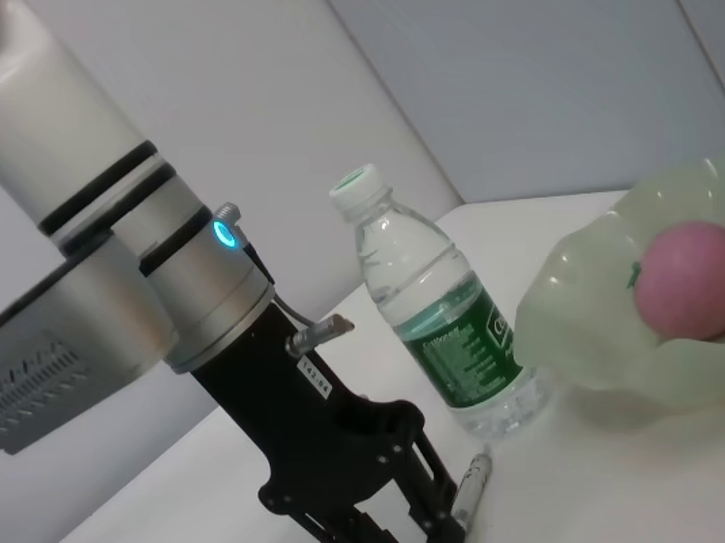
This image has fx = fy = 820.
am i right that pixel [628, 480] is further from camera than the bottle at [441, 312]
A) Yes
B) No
B)
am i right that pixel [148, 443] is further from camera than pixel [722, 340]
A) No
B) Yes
B)
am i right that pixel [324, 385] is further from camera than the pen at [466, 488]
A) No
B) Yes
A)
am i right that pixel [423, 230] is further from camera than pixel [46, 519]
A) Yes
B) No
B)
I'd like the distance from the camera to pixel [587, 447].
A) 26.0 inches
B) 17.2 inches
B)
